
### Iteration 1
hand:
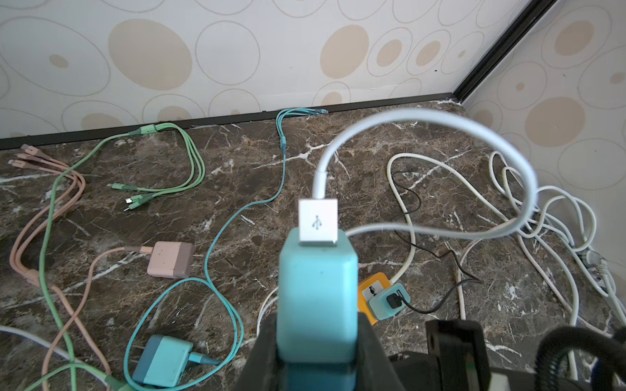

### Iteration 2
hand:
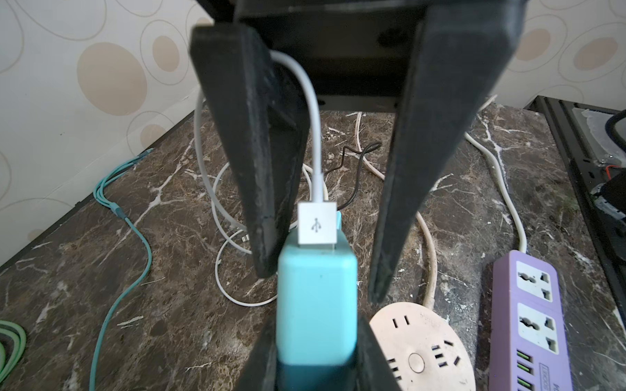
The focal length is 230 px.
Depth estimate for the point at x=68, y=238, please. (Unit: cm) 32.1 centimeters.
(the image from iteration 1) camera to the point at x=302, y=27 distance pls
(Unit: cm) 39.6 centimeters.
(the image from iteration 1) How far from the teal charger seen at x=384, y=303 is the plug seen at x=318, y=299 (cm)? 25.6 centimeters.
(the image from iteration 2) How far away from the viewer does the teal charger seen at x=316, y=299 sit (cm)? 7.1 centimeters.
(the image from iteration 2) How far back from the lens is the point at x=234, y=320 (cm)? 26.0 centimeters.
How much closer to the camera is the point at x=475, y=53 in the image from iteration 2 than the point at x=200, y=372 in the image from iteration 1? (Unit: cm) 23.3 centimeters.
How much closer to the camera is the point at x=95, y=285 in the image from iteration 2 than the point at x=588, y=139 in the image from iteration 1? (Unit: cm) 20.5 centimeters.
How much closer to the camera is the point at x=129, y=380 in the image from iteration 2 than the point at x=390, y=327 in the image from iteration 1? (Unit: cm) 12.3 centimeters.
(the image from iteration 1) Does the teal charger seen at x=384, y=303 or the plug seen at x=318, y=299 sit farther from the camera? The teal charger.
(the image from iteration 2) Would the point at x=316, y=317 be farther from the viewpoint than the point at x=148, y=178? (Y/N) N.
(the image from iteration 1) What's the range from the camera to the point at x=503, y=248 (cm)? 46.0 centimeters.
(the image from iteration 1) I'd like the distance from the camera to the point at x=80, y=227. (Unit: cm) 32.1 centimeters.
